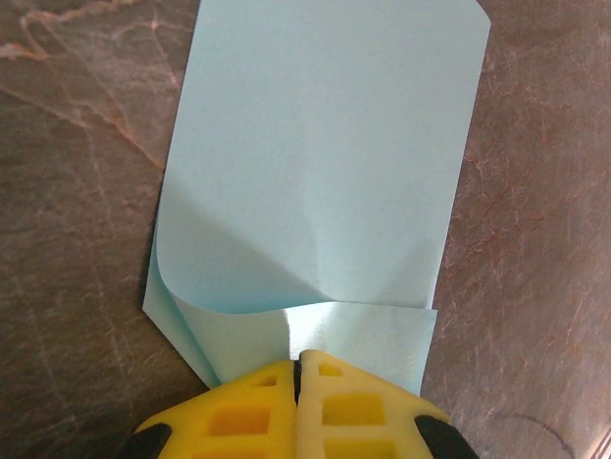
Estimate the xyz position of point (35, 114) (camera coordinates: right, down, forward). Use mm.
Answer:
(-39, -17, 54)

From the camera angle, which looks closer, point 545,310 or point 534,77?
point 534,77

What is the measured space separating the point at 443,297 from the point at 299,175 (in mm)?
83

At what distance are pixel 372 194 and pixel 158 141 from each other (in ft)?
0.20

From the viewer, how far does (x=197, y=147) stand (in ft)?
0.23

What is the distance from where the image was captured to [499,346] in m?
0.18

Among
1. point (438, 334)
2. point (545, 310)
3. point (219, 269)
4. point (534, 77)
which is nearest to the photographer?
point (219, 269)

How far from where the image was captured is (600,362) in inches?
14.32

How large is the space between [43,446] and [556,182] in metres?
0.24

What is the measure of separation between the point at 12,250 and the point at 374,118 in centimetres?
8.5

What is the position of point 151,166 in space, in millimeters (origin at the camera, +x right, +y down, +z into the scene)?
(-27, -11, 66)

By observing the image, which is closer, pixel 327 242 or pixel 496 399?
pixel 327 242

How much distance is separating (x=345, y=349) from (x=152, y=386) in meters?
0.05

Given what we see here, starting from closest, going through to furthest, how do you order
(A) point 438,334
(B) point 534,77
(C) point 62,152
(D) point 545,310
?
(C) point 62,152, (A) point 438,334, (B) point 534,77, (D) point 545,310

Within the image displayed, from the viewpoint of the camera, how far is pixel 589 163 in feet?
0.83

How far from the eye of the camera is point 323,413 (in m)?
0.07

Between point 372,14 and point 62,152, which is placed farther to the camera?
point 372,14

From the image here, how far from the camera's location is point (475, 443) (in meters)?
0.18

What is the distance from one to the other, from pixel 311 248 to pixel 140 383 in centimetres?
4.7

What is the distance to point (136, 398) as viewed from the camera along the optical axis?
0.227 feet

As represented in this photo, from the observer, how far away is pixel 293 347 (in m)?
0.09

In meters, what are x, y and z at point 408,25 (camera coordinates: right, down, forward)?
(0.029, -0.057, 0.108)

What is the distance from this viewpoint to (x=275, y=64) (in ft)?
0.26
